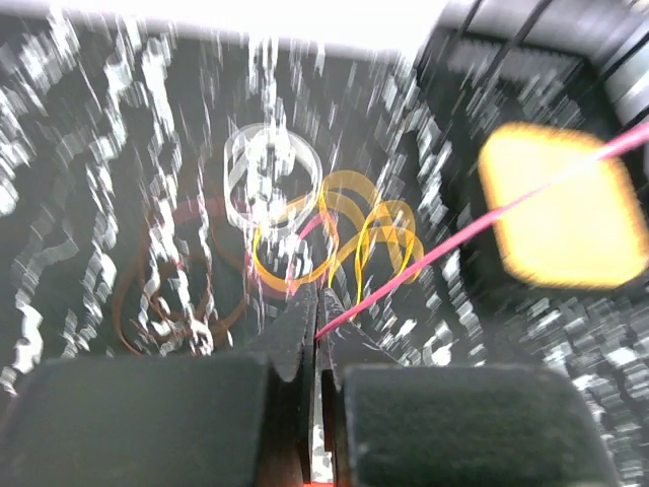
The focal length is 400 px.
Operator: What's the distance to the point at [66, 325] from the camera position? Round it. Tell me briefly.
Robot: 35 centimetres or so.
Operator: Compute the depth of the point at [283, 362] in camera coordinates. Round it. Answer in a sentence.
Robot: It's roughly 8 centimetres from the lens.
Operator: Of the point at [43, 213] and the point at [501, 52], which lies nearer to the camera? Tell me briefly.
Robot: the point at [43, 213]
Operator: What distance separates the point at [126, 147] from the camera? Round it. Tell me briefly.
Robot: Around 44 centimetres.
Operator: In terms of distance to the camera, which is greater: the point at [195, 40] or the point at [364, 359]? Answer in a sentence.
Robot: I think the point at [195, 40].
